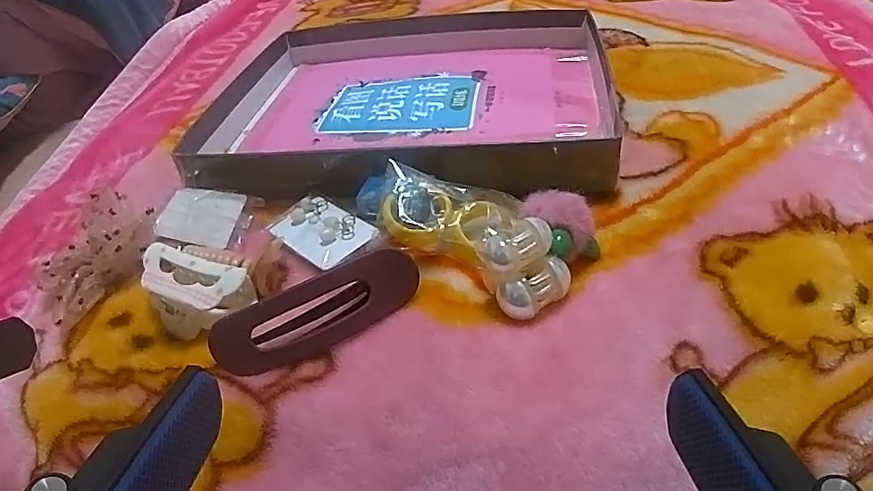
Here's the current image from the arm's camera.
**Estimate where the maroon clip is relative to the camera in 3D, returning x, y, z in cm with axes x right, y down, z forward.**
(-7.0, 4.9, 24.6)

